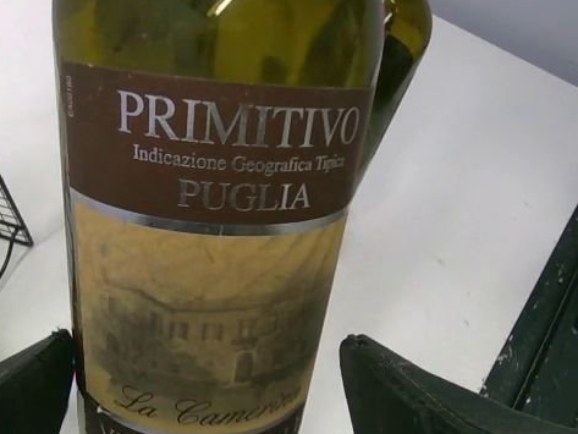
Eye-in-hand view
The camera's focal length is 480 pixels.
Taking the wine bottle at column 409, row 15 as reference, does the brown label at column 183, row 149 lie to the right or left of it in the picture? left
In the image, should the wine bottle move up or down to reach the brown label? down
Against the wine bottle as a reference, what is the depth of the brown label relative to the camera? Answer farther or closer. closer
